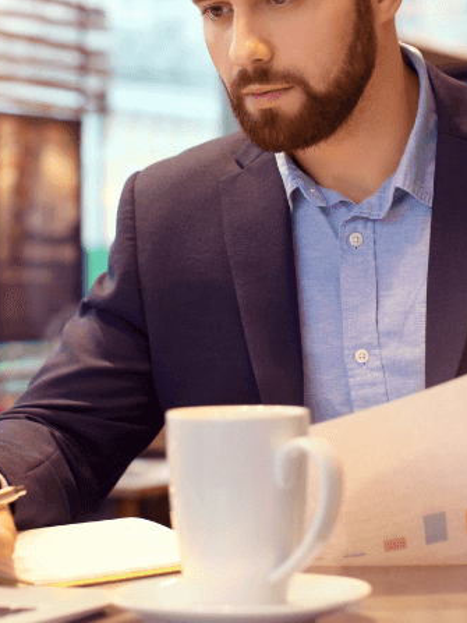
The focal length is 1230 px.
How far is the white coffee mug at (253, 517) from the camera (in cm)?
76.4
